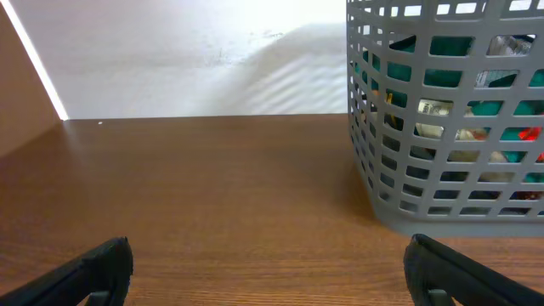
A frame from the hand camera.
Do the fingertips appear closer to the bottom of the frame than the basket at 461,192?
Yes.

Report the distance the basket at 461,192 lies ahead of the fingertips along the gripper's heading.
About 14.5 cm.

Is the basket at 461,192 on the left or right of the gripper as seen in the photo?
Right.

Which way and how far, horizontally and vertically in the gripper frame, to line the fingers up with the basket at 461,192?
Right: 17.9 cm, down: 7.4 cm.

